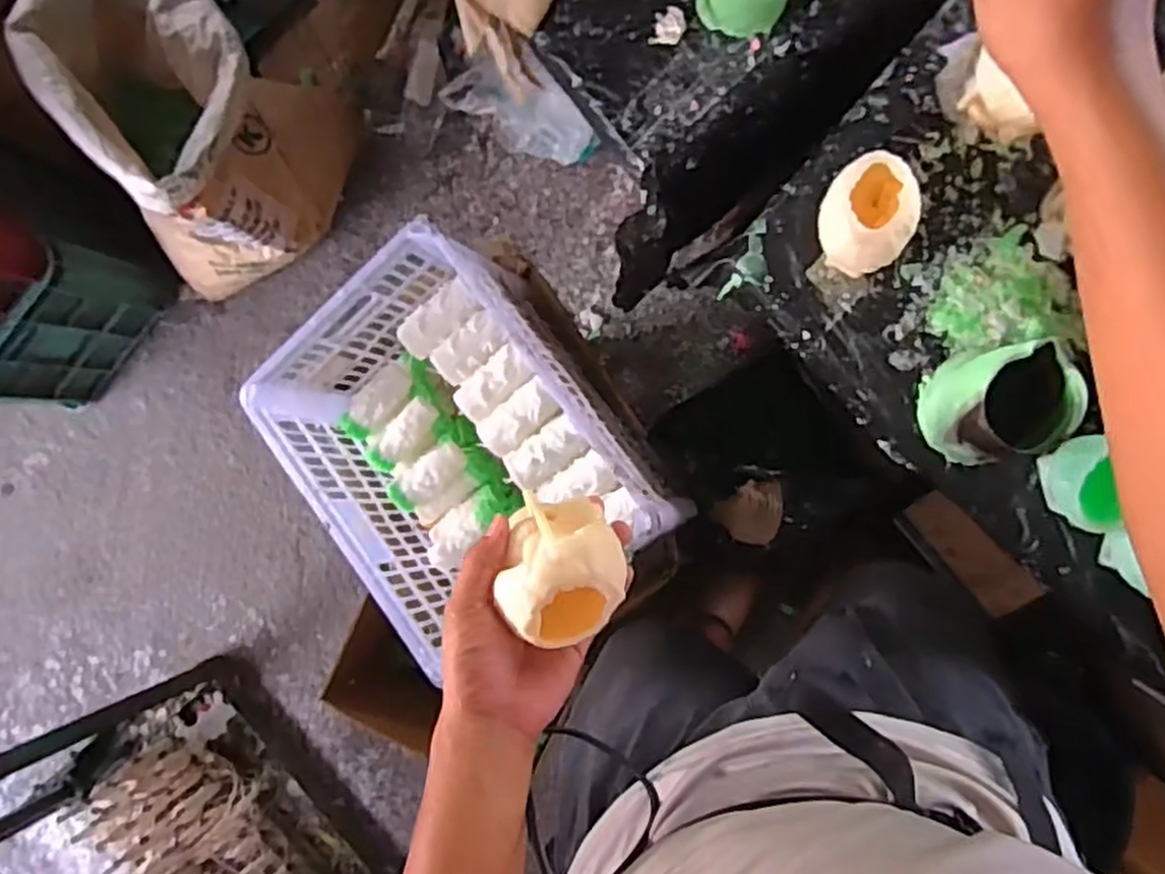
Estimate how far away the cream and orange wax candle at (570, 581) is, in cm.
46.8
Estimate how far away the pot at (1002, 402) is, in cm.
60.3
